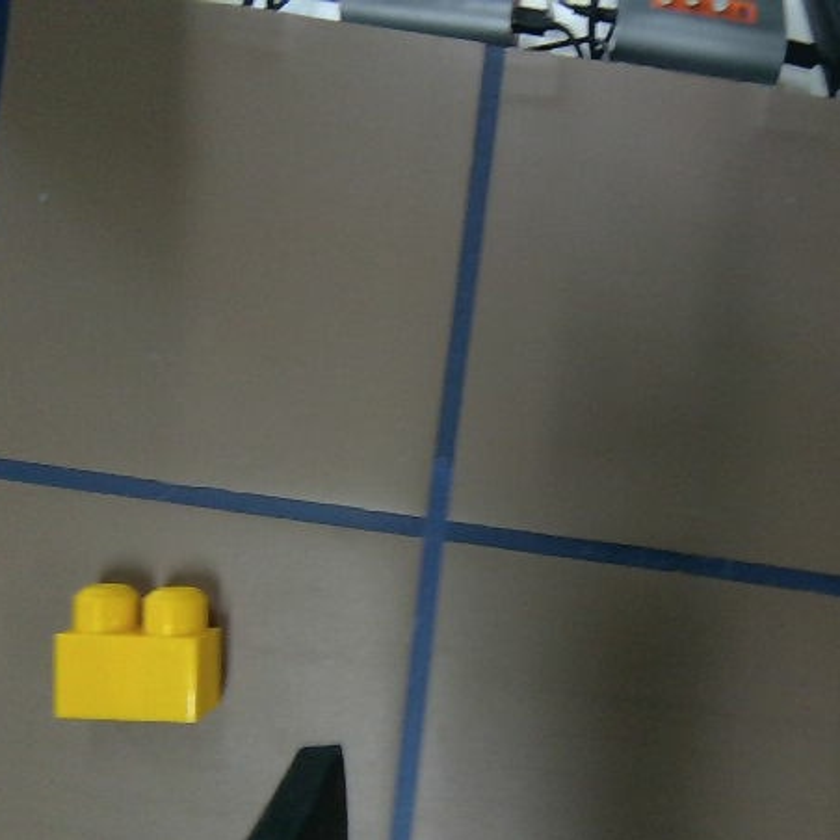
Prompt: How far must the jaws travel forward to reach the level of the yellow brick?
Response: Around 21.3 cm

Prompt: Estimate the left/right move needed to align the gripper with the yellow brick.
Response: 19.4 cm left

